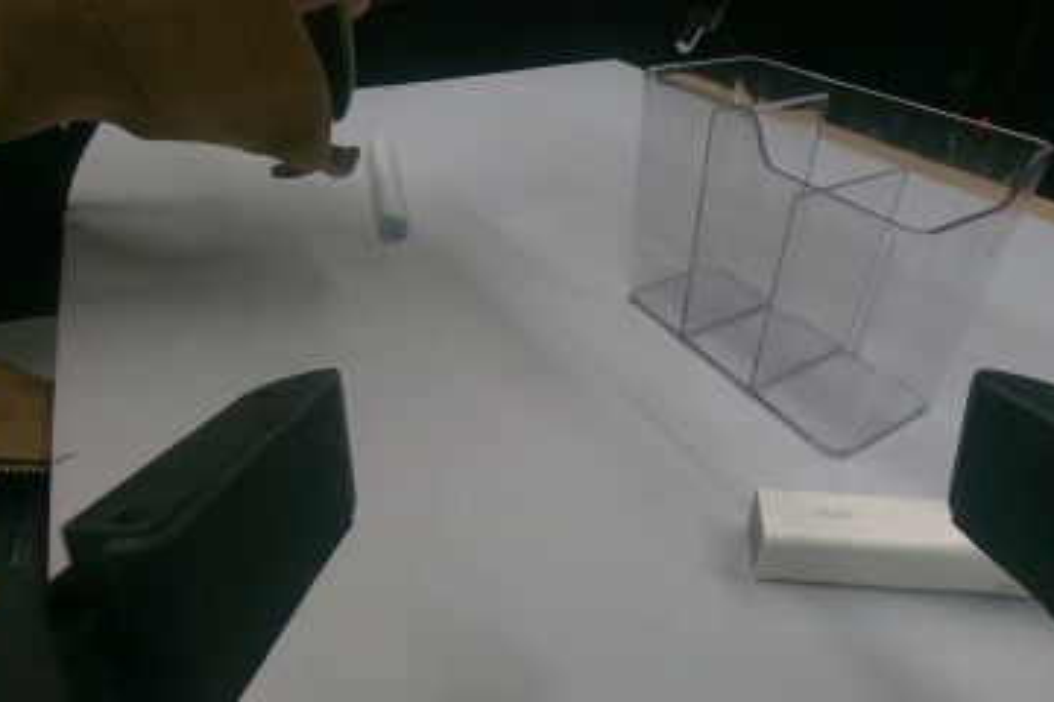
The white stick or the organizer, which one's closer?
The organizer
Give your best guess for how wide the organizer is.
13.0cm
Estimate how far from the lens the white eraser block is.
16.8cm
